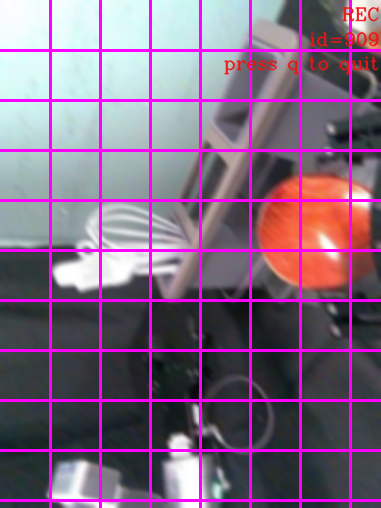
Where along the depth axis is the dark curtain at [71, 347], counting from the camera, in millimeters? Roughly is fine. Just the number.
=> 753
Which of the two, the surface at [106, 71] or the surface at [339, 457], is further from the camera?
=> surface at [106, 71]
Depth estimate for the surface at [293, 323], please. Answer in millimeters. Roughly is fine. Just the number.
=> 375
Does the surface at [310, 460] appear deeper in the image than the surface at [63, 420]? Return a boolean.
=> false
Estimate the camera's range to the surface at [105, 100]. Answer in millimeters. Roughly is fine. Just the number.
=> 687
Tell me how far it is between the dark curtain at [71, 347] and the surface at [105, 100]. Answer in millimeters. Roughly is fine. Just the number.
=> 580
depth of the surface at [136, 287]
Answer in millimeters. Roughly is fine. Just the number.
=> 971
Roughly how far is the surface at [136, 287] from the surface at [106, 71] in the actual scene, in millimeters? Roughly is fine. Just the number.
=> 584
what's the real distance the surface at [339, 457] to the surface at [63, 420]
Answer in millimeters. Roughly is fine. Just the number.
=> 562
